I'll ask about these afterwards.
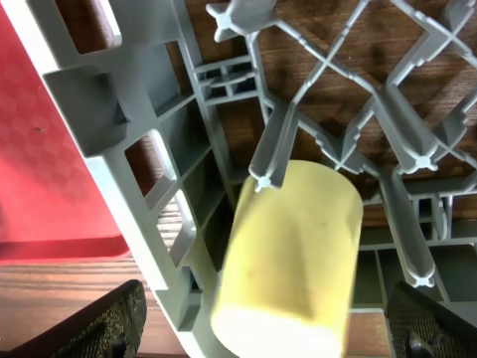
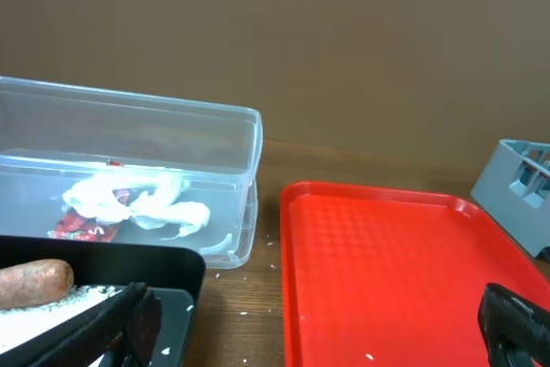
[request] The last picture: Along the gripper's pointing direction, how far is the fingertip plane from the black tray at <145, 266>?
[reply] approx. 14.9 centimetres
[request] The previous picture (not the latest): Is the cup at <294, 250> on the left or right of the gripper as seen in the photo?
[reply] right
